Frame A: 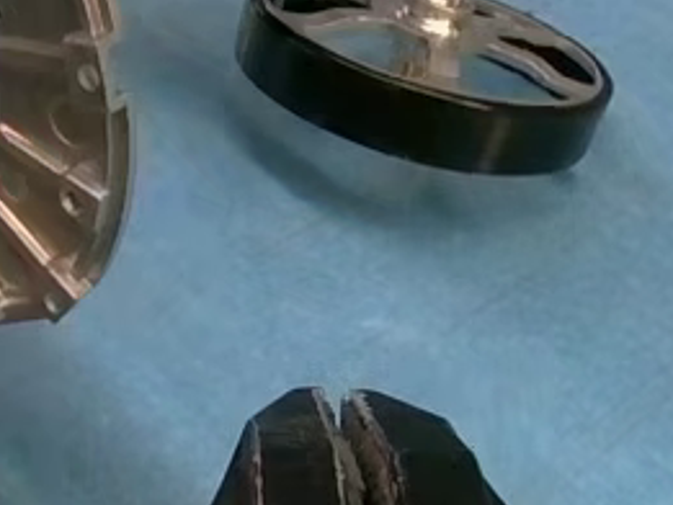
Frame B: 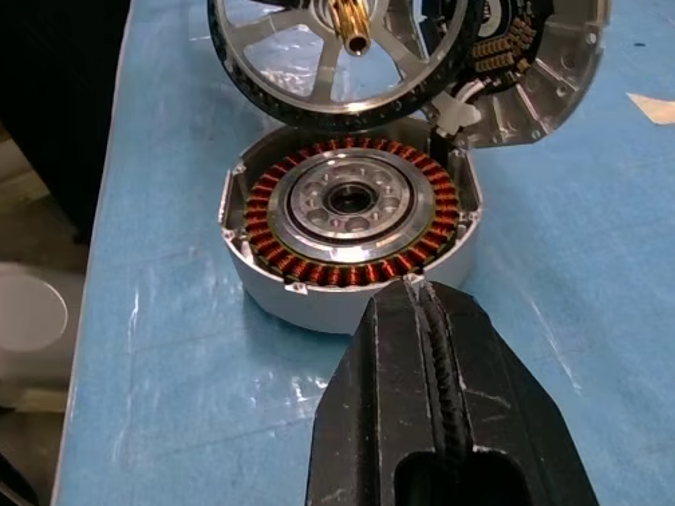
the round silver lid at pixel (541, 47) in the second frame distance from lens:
0.16 meters.
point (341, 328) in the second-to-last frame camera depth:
0.21 meters.
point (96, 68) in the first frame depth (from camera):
0.11 meters.
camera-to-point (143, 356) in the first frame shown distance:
0.20 meters.
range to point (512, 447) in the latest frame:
0.06 meters.
